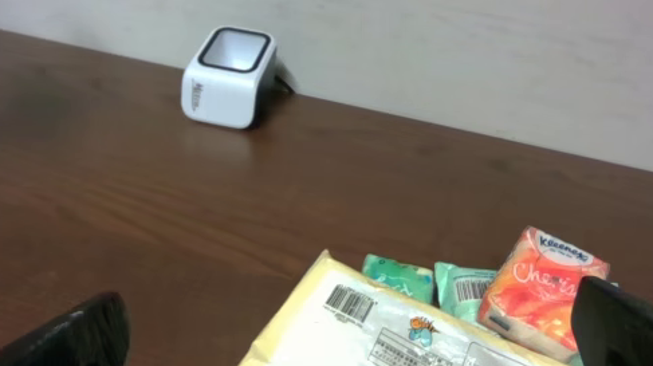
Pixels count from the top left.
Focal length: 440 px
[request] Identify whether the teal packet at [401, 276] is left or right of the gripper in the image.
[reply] right
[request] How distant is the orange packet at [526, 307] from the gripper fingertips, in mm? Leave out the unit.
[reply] 184
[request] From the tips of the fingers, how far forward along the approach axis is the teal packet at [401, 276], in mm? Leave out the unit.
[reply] 170
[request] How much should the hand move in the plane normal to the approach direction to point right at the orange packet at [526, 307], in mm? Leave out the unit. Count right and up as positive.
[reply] 102, -100
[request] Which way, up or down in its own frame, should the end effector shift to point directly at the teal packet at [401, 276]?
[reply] down
